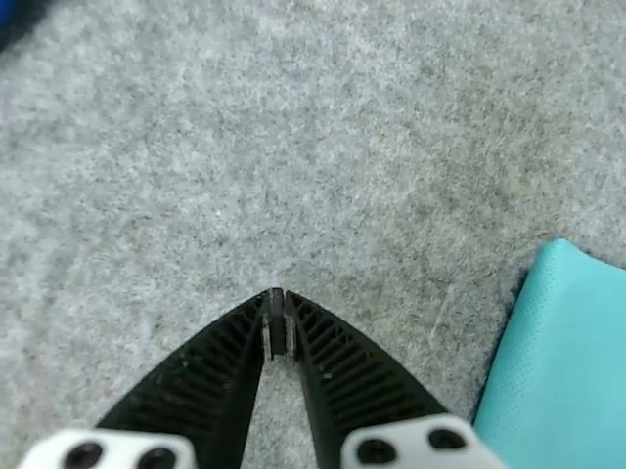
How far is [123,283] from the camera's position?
0.427 feet

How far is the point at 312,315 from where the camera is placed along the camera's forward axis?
0.371ft

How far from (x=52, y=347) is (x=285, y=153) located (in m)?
0.088

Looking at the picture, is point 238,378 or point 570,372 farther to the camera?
point 570,372

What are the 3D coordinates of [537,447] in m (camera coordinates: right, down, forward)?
(0.075, 0.069, 0.141)

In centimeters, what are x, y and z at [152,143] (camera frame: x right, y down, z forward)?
(-4.4, -2.5, 13.1)

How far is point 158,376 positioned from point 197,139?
0.230 ft

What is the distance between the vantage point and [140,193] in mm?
130

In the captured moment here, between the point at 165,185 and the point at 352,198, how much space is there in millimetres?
57

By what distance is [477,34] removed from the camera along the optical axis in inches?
5.64

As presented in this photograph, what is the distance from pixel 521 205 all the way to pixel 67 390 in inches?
5.94

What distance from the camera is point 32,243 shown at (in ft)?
0.417

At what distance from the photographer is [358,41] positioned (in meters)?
0.139

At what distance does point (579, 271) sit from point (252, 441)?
4.56 inches

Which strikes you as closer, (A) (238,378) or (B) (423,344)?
(A) (238,378)

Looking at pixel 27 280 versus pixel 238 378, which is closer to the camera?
pixel 238 378

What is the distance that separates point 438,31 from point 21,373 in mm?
162

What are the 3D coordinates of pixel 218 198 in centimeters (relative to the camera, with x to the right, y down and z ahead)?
(-2.5, -0.9, 13.3)

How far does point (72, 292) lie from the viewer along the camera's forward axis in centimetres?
12.8

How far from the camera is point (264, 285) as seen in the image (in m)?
0.135

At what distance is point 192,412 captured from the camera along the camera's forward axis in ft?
0.272
